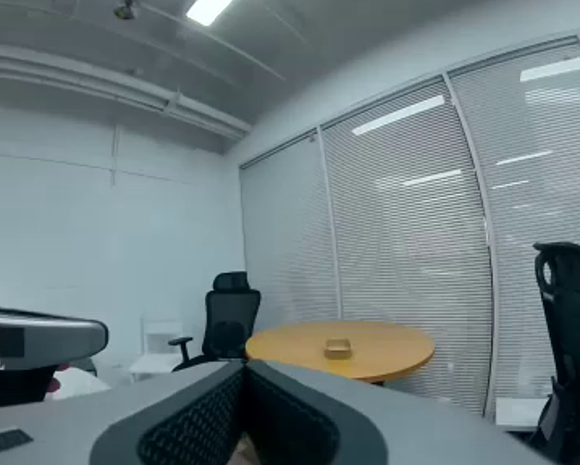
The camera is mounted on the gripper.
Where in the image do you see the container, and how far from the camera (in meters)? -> x=338, y=346, 1.0 meters
